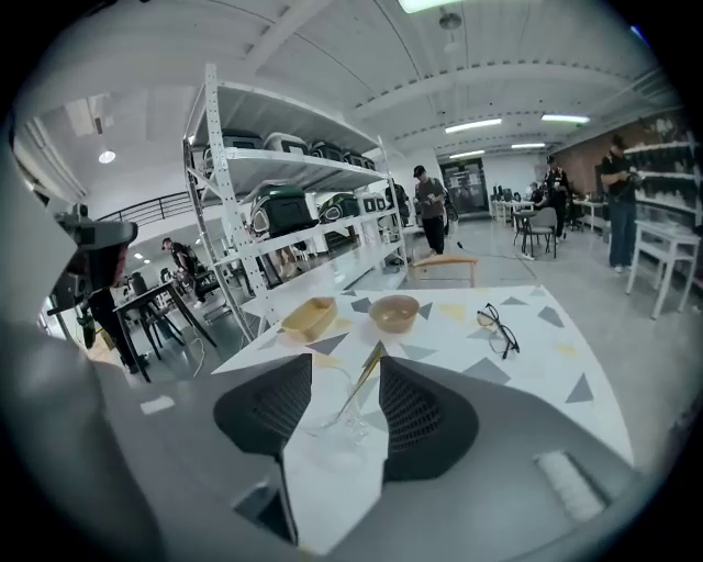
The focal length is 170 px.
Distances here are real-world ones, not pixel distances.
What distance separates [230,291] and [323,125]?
1439 millimetres

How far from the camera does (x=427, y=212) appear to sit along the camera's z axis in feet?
8.540

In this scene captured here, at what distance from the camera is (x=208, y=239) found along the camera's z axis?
2.784 ft

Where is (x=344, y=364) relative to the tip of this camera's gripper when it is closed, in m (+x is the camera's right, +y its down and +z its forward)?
(-0.005, 0.121, 0.195)

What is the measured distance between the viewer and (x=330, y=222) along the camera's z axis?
142.2 cm

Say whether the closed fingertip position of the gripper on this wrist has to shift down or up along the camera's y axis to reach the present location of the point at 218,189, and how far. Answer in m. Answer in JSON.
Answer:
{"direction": "up", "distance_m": 0.424}

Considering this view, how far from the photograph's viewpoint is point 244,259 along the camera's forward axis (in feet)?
1.874

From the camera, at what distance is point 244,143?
24.42 inches

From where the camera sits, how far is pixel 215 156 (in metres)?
0.443

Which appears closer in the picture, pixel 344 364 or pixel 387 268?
pixel 344 364

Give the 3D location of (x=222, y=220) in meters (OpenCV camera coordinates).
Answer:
(-4.817, -2.122, 5.168)

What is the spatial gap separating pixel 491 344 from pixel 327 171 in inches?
53.82

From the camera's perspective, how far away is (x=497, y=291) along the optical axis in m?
0.365

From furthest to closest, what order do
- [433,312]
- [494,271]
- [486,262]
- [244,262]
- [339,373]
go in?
[486,262] > [494,271] > [244,262] > [433,312] > [339,373]

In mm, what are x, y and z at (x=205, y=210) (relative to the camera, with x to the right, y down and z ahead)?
(-5183, -2378, 4605)

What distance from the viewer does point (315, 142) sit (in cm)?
101.6

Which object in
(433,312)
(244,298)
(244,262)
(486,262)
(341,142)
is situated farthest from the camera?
(244,298)

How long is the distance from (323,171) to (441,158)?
5.321 meters

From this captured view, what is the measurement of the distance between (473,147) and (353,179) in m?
5.229

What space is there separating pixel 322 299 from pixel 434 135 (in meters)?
5.153

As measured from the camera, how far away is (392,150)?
3.717 metres

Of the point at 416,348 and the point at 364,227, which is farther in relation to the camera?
the point at 364,227

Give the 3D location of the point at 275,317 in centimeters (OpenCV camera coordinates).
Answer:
(-32.3, 17.9, 66.6)

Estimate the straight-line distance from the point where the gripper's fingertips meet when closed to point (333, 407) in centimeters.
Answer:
18.7

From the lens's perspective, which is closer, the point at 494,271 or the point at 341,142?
the point at 341,142

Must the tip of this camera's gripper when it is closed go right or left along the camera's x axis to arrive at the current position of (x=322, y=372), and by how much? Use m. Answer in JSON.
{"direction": "left", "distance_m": 0.046}

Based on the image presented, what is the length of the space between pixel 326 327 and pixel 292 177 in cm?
111.1
